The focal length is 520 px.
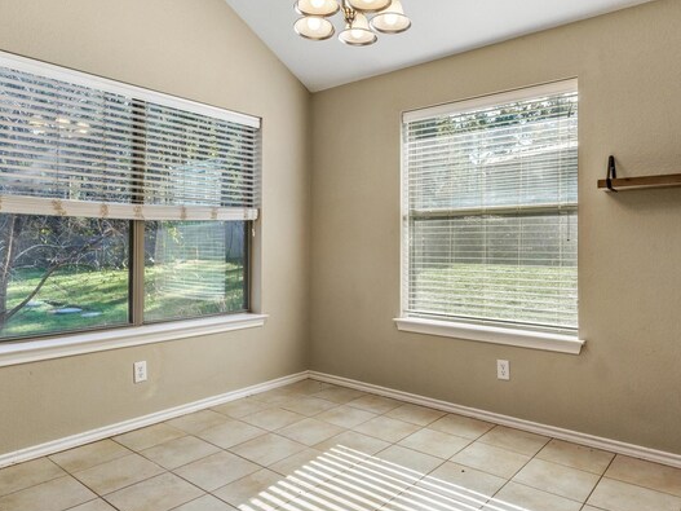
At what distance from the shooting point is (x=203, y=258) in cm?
359

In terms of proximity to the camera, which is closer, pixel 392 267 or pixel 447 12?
pixel 447 12

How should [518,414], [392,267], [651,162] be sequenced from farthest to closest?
[392,267], [518,414], [651,162]

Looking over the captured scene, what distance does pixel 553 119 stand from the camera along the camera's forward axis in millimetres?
2965

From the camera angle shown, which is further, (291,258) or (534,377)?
(291,258)

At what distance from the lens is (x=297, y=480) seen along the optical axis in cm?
244

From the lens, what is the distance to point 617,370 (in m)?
2.72

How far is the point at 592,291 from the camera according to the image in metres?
2.80

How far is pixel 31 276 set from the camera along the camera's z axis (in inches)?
109

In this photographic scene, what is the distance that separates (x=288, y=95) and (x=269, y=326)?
5.85 feet

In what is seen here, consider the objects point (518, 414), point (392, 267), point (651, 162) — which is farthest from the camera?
point (392, 267)

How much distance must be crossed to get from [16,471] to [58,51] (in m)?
2.12

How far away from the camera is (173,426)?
10.3ft

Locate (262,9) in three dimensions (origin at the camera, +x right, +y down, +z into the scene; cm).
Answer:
(-51, -163, 345)

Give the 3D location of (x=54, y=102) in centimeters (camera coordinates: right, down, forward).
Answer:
(-151, -81, 276)

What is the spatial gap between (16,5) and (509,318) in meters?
3.15

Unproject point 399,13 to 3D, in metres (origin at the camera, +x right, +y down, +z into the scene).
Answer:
(0.25, -1.00, 2.14)

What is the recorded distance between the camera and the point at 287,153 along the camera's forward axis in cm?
402

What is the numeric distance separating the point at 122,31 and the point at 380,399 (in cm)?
285

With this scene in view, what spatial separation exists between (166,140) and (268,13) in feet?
3.62

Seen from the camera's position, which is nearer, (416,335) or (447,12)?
(447,12)

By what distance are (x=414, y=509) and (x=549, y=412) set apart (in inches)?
47.0

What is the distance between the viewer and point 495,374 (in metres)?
3.16
